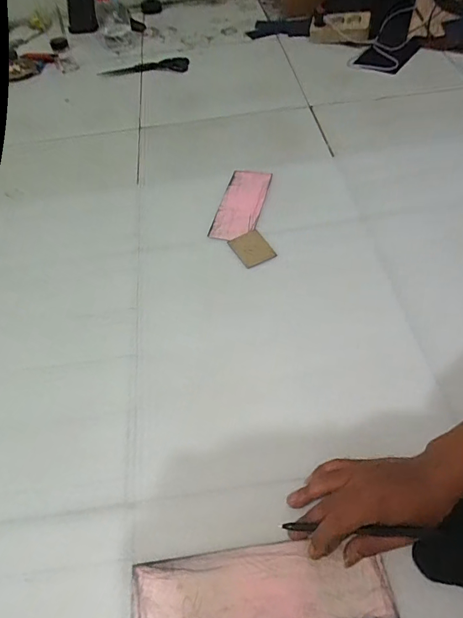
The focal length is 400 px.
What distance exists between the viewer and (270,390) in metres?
0.520

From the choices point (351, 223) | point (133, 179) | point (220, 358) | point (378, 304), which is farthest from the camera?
point (133, 179)

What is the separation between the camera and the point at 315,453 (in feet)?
1.542

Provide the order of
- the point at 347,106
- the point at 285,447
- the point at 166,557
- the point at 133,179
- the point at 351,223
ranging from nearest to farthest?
1. the point at 166,557
2. the point at 285,447
3. the point at 351,223
4. the point at 133,179
5. the point at 347,106

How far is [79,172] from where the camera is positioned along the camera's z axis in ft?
2.624

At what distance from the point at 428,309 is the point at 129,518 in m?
0.488

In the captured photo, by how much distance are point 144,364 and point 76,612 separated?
272mm

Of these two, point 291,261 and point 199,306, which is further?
point 291,261

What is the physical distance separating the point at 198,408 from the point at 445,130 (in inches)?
33.38

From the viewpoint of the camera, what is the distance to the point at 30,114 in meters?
0.915

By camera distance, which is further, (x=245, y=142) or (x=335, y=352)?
(x=245, y=142)

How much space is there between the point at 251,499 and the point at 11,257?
0.578m

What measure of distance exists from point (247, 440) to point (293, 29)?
43.62 inches

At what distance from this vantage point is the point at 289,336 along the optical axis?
565 mm

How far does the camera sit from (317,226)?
0.668 m

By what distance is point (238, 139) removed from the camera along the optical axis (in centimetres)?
84.1

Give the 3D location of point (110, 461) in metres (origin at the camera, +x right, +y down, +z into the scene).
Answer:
(-0.146, 0.185, 0.482)

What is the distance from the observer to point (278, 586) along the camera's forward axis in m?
0.392

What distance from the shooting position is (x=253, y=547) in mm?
415

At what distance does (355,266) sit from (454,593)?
0.425 m

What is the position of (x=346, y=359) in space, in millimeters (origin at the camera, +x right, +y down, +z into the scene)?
(157, 69, 546)

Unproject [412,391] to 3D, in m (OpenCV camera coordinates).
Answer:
(0.230, 0.104, 0.505)

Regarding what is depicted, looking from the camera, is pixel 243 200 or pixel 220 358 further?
pixel 243 200
